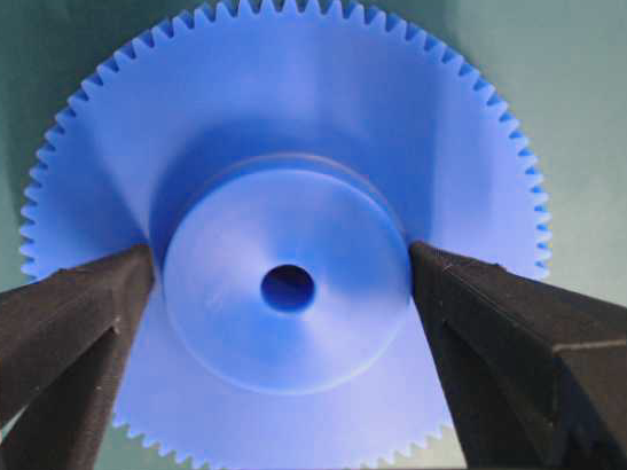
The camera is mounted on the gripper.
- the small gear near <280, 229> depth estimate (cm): 16.0
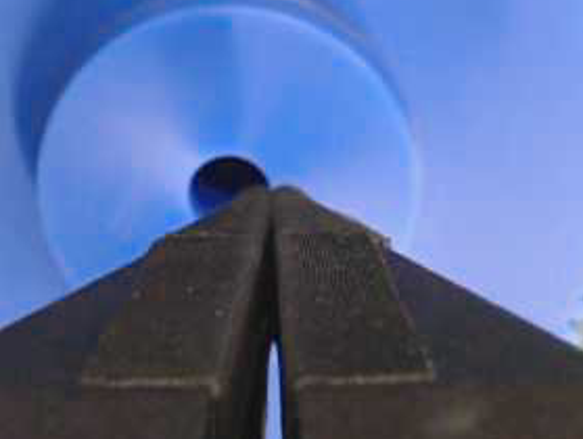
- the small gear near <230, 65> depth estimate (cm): 19.3
